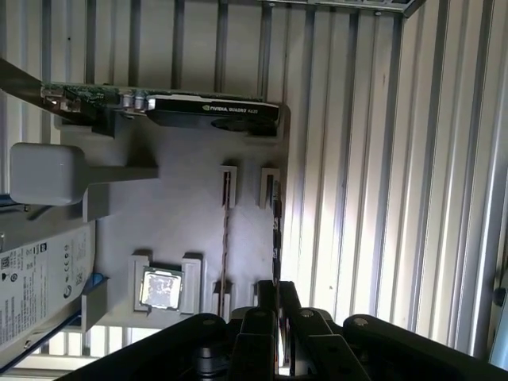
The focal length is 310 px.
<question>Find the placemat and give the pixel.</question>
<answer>I can't spot any placemat.</answer>
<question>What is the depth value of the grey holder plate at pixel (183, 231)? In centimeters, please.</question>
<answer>28.6 cm or so.</answer>
